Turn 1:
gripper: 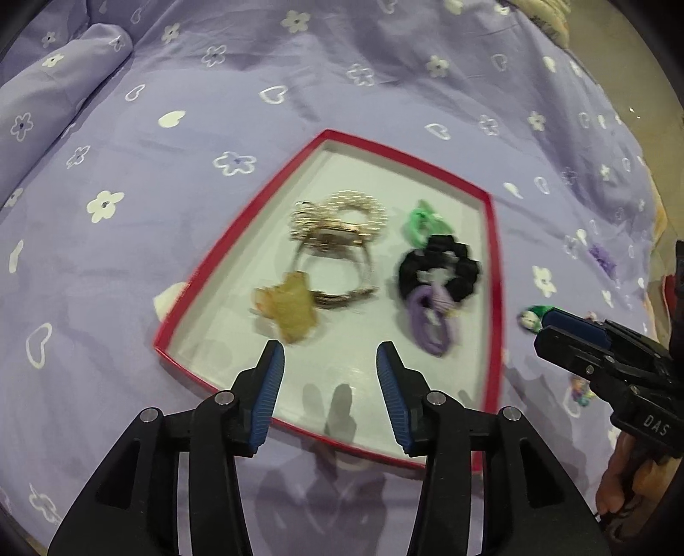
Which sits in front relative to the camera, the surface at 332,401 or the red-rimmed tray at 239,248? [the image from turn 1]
It's the surface at 332,401.
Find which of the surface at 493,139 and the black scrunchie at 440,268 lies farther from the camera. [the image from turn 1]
The surface at 493,139 is the farther one.
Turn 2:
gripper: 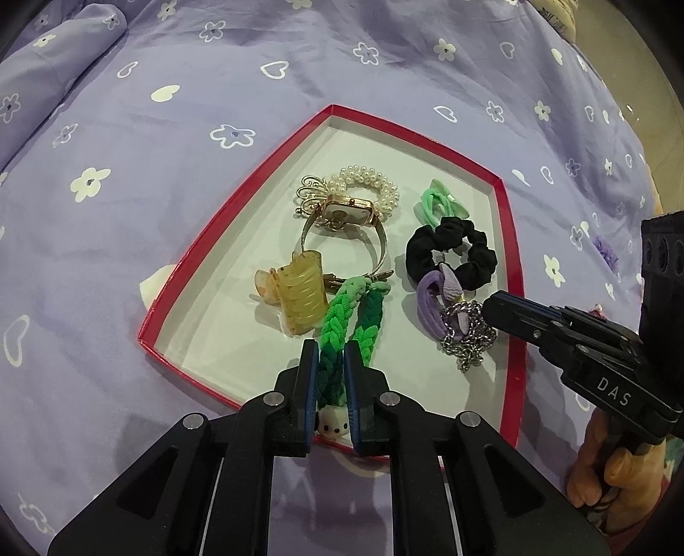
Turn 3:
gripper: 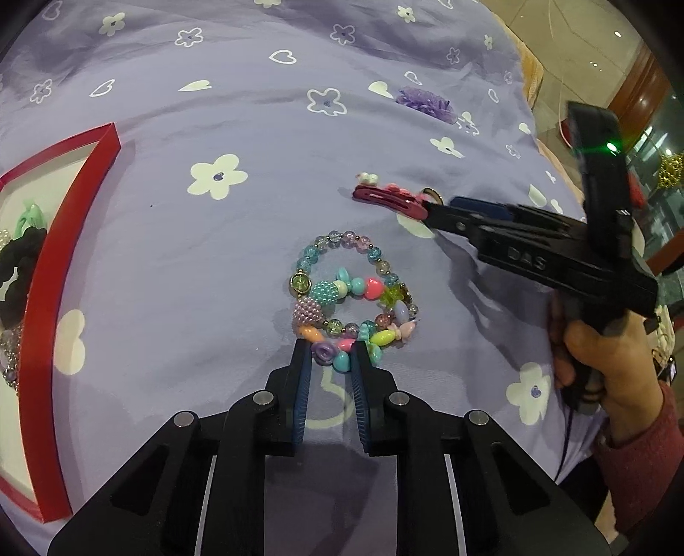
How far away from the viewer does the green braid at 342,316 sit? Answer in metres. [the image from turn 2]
Depth: 0.136 m.
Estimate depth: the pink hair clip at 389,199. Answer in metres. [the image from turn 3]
Maybe 0.179 m.
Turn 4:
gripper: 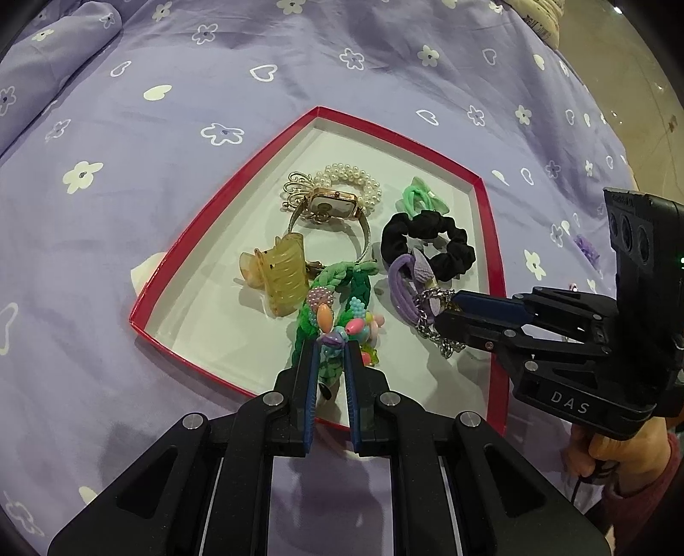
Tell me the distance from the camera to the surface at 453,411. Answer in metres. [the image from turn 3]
Estimated at 0.114 m.
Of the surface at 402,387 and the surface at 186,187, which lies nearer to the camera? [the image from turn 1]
The surface at 402,387 is closer.
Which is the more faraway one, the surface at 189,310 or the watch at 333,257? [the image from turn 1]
That would be the watch at 333,257.
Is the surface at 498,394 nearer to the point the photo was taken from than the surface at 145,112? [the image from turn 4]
Yep
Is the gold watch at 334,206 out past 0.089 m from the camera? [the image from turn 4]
Yep
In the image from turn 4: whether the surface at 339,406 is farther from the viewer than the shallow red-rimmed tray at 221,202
Nope
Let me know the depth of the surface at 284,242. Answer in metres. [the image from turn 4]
Somewhere near 0.138 m.
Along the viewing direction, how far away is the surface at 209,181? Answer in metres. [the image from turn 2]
I'd say 0.174 m.
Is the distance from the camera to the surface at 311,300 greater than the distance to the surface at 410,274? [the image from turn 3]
Nope
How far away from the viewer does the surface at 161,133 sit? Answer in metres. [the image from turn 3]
The depth is 0.165 m.
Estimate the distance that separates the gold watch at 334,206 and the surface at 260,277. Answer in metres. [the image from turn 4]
approx 0.079 m
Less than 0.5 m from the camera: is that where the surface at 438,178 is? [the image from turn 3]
Yep
